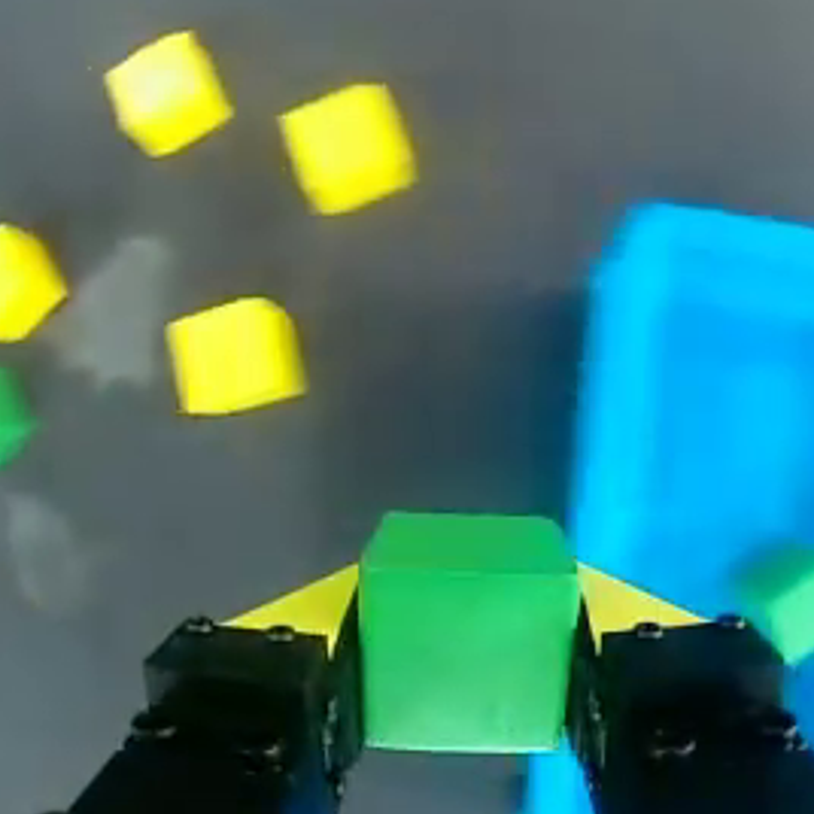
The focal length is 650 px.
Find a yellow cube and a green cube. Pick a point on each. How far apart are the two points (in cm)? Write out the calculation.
Yellow cube: pixel (350, 147), depth ≈ 19.4 cm
Green cube: pixel (472, 596), depth ≈ 9.4 cm
Gap in the image plane ≈ 10.9 cm
Depth gap = 19.4 - 9.4 = 10.0 cm
Distance = √(gap in the image plane² + depth gap²) = √(10.9² + 10.0²) = 14.8 cm
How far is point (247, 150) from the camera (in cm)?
22.3
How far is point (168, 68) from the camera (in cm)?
19.5
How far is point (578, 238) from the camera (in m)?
0.225
